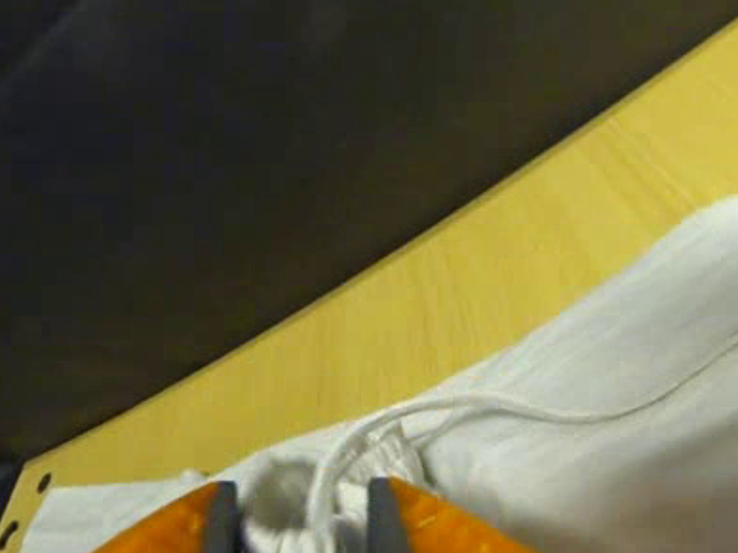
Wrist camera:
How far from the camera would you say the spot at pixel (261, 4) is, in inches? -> 9.1
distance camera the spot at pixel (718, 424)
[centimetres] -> 17.7
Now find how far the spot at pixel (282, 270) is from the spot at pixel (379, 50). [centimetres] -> 15.9
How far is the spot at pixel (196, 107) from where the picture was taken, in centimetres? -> 26.1
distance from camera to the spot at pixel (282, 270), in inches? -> 14.0
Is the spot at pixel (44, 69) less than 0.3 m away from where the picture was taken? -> Yes
